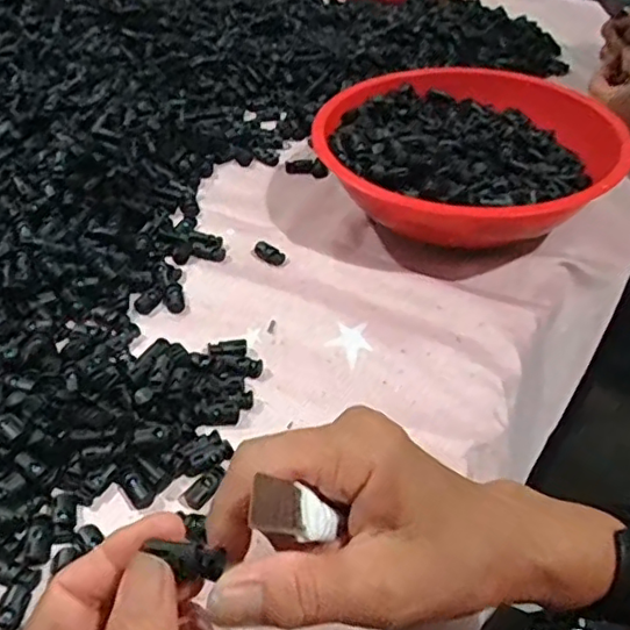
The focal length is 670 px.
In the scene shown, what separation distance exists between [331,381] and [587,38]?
63.4 centimetres

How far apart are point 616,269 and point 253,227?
0.30 metres

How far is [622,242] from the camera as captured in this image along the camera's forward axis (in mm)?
587

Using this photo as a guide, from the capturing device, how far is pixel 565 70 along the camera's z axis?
30.89 inches

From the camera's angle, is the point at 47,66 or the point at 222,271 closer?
the point at 222,271

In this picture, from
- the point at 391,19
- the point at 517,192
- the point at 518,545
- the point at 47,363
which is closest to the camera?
the point at 518,545

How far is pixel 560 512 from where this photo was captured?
0.923ft

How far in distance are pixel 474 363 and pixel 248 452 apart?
0.26 metres

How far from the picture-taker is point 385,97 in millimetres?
608

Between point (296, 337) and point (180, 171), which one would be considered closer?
point (296, 337)

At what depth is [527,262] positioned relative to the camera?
0.53m

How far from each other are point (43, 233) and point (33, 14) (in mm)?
322

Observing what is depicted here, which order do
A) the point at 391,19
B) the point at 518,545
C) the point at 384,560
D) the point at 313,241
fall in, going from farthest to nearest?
the point at 391,19
the point at 313,241
the point at 518,545
the point at 384,560

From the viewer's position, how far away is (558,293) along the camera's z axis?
0.53 m

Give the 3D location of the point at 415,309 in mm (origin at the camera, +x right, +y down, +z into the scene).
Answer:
(74, -4, 495)

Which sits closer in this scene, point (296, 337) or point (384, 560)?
point (384, 560)

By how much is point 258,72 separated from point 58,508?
552mm

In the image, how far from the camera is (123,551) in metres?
0.23

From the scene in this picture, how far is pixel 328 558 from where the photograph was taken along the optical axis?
0.22m

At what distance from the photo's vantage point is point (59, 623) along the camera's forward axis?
0.22 m

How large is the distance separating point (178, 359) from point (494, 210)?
0.783 ft

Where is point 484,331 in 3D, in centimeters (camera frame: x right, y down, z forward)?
(11.9, 1.2, 47.7)

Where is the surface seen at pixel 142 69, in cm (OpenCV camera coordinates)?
(-17.9, -25.5, 69.5)
